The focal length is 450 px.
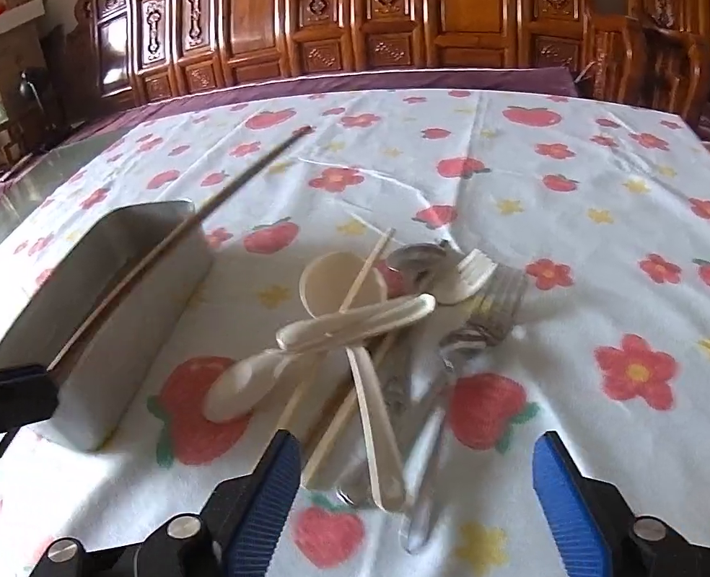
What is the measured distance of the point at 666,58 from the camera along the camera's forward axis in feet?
2.165

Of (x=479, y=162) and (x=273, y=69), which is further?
(x=273, y=69)

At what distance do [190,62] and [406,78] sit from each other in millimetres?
862

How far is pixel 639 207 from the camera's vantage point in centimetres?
34.7

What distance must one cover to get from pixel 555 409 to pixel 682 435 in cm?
7.7

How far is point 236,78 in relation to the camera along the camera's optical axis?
1400mm

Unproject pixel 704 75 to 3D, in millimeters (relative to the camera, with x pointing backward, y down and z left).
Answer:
(-513, -386, -566)

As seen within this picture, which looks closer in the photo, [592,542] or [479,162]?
[592,542]

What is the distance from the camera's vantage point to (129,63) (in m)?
1.498

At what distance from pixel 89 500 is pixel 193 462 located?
80 millimetres

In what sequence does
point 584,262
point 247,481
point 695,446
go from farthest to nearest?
point 584,262
point 695,446
point 247,481

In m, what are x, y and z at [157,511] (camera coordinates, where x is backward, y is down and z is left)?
(-0.207, 0.119, 0.114)

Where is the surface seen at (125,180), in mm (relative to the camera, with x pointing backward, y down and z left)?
(-589, -165, 346)

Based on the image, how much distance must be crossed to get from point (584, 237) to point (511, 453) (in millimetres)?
203

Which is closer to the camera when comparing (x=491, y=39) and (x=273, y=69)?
(x=491, y=39)

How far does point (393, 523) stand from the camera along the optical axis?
7.35 inches

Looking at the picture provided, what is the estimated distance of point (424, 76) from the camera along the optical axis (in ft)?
3.558

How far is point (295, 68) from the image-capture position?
132.2 cm

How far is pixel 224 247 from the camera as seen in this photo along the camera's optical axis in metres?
0.388

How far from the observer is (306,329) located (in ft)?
0.833

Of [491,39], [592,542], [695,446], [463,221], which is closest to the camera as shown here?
[592,542]

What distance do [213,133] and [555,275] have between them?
0.568 metres

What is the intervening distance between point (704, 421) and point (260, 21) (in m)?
1.551
